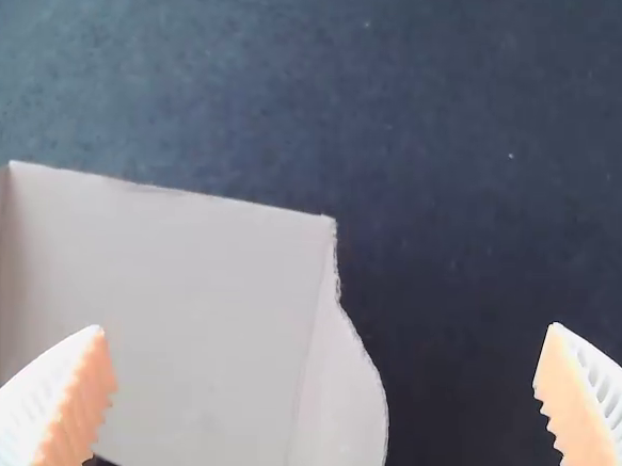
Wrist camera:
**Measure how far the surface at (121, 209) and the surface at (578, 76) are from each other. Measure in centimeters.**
27.0cm

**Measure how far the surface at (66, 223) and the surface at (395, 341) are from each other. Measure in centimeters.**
17.9cm

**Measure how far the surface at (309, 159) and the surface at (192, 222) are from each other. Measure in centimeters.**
14.0cm

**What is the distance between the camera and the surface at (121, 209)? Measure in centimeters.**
22.8cm, roughly.

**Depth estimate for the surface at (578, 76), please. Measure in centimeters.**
Its depth is about 31.4cm.

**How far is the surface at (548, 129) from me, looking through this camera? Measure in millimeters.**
I'd estimate 312mm.

